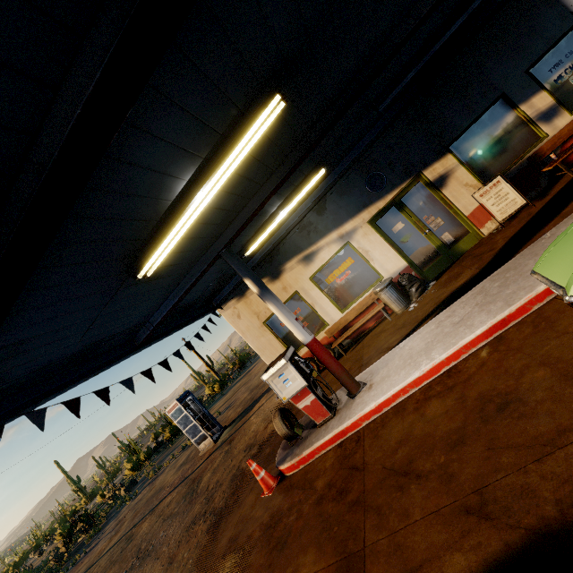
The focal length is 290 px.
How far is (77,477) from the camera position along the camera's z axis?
5569cm

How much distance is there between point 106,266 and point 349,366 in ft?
20.8

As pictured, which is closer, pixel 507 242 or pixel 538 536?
pixel 538 536

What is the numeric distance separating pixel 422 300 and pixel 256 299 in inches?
204

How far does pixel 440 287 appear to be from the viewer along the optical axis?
7.41m

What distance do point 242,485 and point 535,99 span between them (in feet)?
39.1

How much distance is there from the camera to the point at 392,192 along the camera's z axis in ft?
27.0

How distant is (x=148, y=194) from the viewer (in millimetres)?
3068

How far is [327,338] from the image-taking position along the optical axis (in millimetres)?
9531

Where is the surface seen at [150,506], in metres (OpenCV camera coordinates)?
(-6.00, 9.73, 12.68)

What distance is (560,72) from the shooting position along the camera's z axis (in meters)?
6.89

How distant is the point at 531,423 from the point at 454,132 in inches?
299

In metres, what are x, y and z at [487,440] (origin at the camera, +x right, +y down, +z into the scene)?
(2.07, 1.58, 2.96)

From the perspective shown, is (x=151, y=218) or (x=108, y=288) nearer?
(x=151, y=218)

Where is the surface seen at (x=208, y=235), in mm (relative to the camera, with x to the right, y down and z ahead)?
(-1420, -917, 5191)

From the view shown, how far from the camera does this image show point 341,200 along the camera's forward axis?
8625 millimetres

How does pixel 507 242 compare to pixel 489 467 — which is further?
pixel 507 242

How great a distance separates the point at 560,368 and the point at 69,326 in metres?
5.98

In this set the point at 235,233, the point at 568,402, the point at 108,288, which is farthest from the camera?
the point at 235,233

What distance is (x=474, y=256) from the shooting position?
7.30 meters

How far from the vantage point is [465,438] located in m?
3.21

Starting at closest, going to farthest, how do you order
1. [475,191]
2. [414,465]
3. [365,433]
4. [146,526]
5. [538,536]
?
[538,536] → [414,465] → [365,433] → [475,191] → [146,526]

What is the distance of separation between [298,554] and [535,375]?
3647mm
